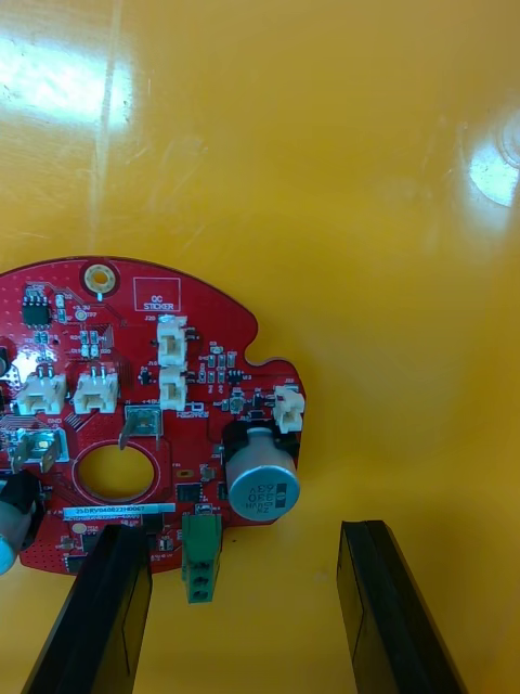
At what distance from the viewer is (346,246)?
0.106 meters

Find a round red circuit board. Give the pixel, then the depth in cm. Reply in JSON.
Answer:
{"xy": [140, 412], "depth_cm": 10.0}

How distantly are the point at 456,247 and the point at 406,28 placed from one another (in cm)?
5.2

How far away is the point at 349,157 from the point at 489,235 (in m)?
0.043

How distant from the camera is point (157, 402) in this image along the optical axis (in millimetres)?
100

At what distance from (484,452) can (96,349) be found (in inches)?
4.51

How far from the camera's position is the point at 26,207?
0.311 feet

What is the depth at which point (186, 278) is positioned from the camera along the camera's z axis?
9.1 cm

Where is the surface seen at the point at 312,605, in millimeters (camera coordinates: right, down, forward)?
(20, 85, 133)

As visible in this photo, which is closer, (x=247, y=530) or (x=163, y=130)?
(x=163, y=130)

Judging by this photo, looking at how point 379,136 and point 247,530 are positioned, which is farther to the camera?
point 247,530

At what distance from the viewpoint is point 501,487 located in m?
0.132

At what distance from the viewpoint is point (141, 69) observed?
9.1 cm

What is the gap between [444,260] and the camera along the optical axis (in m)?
0.111

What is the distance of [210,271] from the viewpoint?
10.4 cm

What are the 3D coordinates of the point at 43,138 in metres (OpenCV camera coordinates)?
(-0.045, -0.043, 0.092)

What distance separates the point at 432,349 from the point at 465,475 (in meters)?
0.043

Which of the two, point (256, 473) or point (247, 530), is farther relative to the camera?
point (247, 530)
